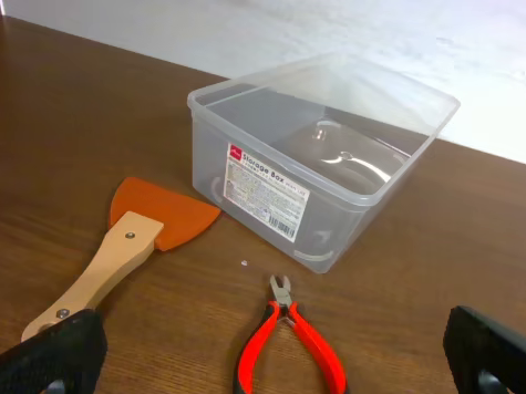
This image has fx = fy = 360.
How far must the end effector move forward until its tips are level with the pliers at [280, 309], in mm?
138 millimeters

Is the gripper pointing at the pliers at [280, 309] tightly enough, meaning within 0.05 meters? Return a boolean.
false

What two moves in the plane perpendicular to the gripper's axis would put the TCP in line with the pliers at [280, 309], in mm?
2 millimeters to the right, then 122 millimeters down

